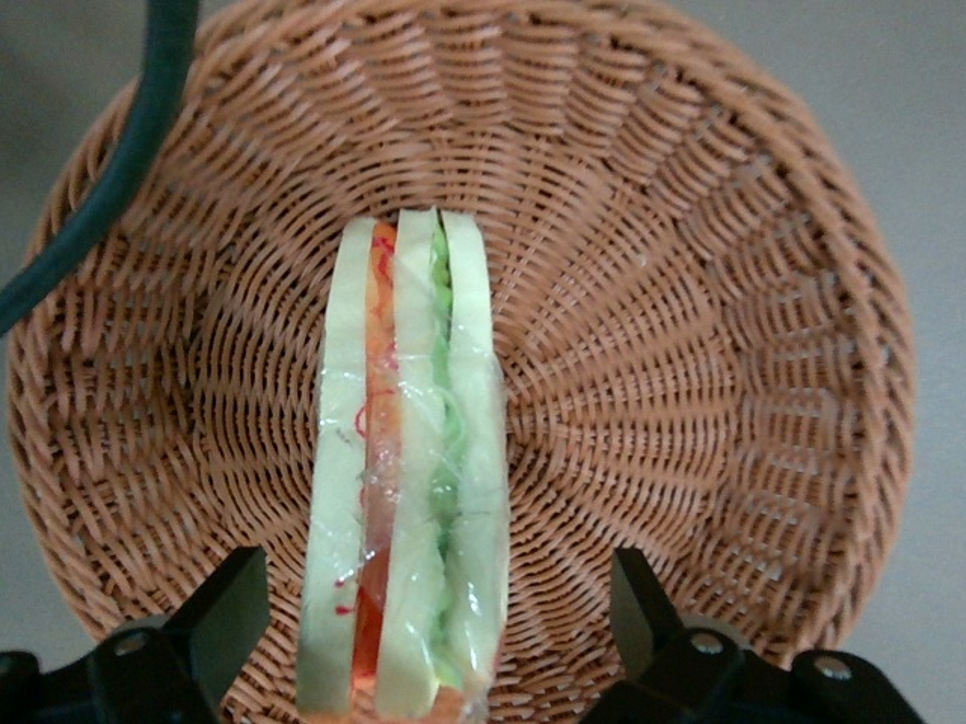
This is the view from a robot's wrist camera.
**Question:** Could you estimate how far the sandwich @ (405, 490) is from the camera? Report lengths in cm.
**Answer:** About 14.2 cm.

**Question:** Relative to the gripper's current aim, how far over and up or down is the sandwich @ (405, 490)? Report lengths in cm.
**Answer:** About 0.8 cm to the left and 2.6 cm up.

